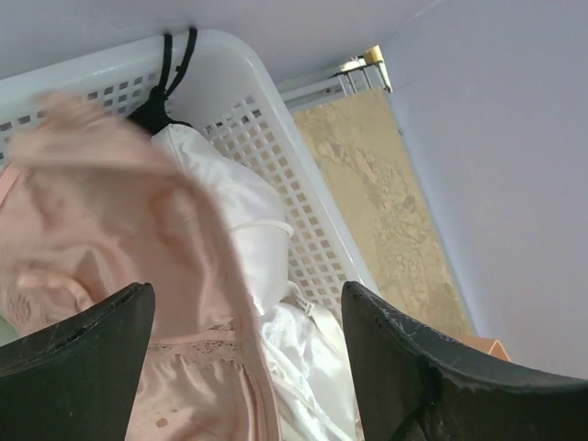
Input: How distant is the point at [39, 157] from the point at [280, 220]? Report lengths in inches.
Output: ~6.1 inches.
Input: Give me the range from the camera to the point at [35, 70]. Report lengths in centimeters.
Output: ~20.5 centimeters.
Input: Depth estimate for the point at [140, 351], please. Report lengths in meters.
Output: ~0.126 meters.
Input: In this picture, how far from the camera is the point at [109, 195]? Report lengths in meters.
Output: ~0.226 meters.
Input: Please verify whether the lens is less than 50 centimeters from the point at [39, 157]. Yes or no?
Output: Yes.
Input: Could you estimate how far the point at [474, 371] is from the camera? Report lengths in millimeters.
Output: ~69 millimeters.
